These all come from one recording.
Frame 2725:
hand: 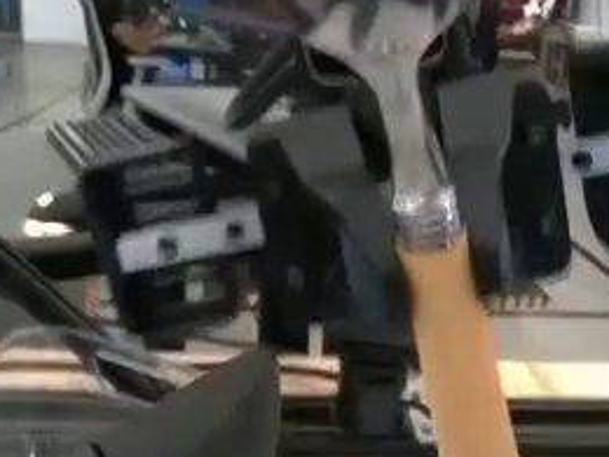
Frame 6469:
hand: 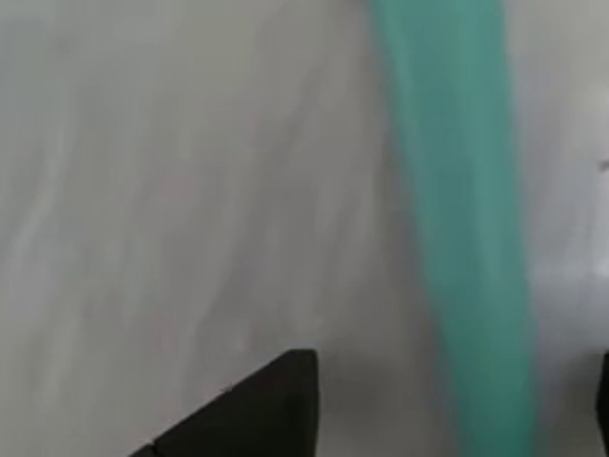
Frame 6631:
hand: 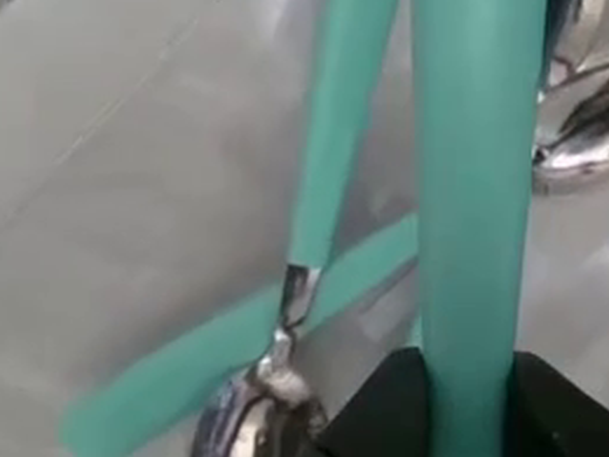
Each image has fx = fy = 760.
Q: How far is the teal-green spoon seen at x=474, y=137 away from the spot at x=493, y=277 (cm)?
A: 1.7 centimeters.
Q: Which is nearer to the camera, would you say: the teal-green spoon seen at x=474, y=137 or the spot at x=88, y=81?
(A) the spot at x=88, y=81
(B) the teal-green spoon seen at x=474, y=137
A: B
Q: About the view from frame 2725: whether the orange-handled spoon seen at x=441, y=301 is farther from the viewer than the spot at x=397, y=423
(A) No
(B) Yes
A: A
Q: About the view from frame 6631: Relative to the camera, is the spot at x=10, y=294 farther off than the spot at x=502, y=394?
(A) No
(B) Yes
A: B
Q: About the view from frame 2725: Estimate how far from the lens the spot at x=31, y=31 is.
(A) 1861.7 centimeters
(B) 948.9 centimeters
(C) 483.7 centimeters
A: C
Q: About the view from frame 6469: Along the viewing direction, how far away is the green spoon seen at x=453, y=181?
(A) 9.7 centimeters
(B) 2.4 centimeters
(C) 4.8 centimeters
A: A
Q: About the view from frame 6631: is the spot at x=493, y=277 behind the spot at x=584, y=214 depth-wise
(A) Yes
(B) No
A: B
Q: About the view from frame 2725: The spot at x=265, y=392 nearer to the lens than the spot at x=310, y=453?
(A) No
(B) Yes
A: B
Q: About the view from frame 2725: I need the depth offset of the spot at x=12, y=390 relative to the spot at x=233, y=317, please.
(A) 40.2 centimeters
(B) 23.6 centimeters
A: A
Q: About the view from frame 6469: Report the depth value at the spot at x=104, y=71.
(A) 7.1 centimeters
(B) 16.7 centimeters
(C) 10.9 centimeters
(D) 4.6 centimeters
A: C
